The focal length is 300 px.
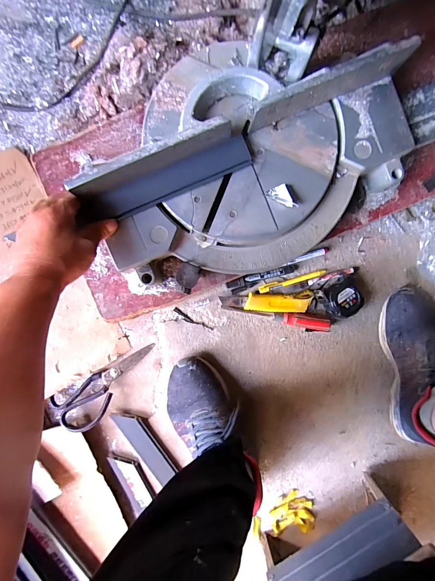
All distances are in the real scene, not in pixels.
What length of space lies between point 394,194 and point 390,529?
21.50 inches

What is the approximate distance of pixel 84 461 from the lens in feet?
1.828

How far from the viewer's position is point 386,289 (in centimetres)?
56.0

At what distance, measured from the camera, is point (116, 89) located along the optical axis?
47.8cm

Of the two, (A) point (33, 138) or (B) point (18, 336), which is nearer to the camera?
(B) point (18, 336)

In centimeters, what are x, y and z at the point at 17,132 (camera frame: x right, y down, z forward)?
(-33.9, -26.7, 50.1)

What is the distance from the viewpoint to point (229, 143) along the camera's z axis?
1.369 ft

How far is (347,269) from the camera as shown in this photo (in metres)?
0.552

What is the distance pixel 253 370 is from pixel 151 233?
31.5 centimetres

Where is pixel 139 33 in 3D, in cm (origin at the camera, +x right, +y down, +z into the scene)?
(-12.2, -40.2, 46.5)

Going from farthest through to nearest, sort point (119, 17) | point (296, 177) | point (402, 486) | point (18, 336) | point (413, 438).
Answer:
1. point (402, 486)
2. point (413, 438)
3. point (119, 17)
4. point (296, 177)
5. point (18, 336)

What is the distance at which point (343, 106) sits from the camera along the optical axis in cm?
42.4

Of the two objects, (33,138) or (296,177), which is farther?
(33,138)

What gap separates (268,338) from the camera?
56.1cm

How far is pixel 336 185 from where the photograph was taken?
0.456 m

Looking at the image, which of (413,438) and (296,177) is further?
(413,438)

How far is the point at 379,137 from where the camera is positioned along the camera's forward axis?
0.429m

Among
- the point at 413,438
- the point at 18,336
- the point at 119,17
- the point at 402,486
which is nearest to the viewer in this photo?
the point at 18,336

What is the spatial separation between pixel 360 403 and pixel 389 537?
8.02 inches

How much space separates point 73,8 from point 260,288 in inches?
22.09

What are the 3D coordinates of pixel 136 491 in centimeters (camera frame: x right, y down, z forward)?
(-15.1, 37.3, 55.0)

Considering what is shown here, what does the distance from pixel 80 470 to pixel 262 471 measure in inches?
13.57

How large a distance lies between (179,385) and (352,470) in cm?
39.2
